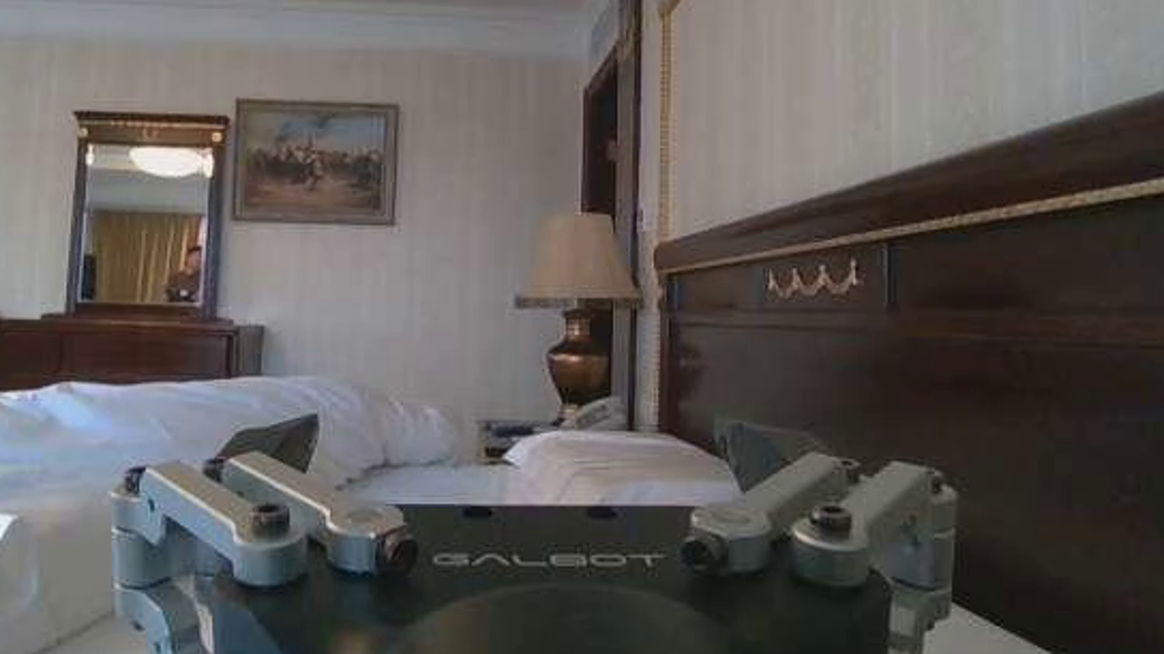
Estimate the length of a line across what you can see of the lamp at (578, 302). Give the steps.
Physical size ~ 52.1 cm
Edge pixels: (548, 222), (606, 375)
Apparent size = sqrt((606 - 548)**2 + (375 - 222)**2) = 164 px
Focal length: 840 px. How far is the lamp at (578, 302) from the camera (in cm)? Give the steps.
Distance = focal length * physical size / apparent size = 840 * 52.1 / 164 = 266.9 cm
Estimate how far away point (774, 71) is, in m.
1.688
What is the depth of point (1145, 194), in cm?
72.9
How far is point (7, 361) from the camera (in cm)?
338.7
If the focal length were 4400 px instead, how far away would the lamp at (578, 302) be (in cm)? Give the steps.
Distance = focal length * physical size / apparent size = 4400 * 52.1 / 164 = 1397.8 cm
